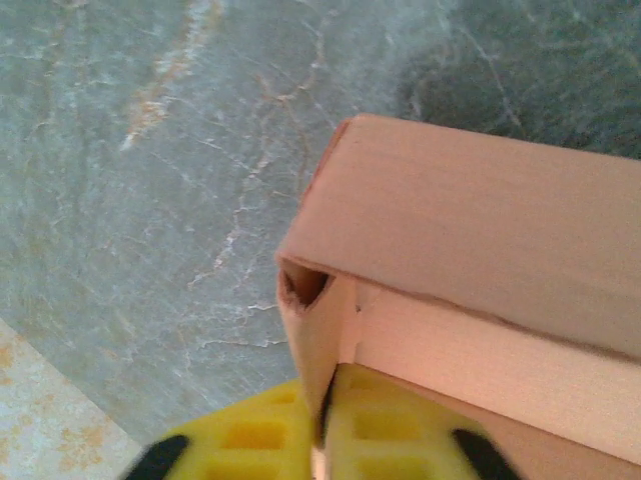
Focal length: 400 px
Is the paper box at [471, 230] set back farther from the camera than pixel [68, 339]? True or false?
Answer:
False.
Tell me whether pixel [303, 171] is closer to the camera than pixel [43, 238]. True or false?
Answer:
True.
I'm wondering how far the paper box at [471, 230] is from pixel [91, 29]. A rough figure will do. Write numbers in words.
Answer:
One hundred nineteen millimetres.
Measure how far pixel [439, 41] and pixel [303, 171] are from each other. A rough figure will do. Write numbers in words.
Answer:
Forty-eight millimetres.
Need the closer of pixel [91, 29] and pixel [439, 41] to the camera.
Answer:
Pixel [439, 41].
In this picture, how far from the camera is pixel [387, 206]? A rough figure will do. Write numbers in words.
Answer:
Sixty-two millimetres.
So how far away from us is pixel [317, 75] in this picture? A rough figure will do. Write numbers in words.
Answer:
Ninety-two millimetres.
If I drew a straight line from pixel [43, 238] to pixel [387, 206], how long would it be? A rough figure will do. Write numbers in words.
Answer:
Two hundred twenty-eight millimetres.
